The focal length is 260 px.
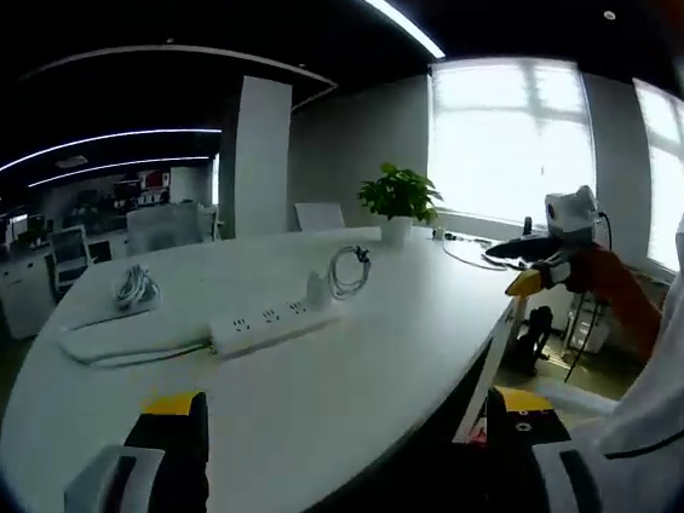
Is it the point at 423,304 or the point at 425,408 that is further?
the point at 423,304

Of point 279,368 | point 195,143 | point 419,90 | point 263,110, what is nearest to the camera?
point 279,368

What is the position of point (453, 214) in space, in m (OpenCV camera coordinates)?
(1.069, -0.416, 2.283)

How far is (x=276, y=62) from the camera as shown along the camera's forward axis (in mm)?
2315

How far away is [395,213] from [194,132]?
17.025 feet

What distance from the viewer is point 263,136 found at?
8.965 ft

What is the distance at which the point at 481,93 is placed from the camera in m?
1.90

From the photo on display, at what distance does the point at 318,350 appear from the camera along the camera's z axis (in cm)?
30.8

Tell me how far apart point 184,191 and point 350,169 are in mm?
3725

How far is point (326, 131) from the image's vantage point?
3309mm

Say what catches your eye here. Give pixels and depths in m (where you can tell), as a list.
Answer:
- potted plant [398, 199]: 1.035 m
- thin cable [471, 263]
- looped cable [349, 271]
- white charger [315, 289]: 0.391 m
- white oval desk [306, 419]: 0.194 m
- white power strip [272, 326]: 0.325 m

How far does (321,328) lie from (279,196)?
114.87 inches

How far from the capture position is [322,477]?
0.13 meters

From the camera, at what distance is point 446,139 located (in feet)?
7.51

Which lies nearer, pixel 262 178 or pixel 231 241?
pixel 231 241

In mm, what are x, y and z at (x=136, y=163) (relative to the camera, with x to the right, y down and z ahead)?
(-4159, -1991, 3696)

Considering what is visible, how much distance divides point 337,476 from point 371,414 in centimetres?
7.5

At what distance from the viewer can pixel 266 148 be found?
2803mm
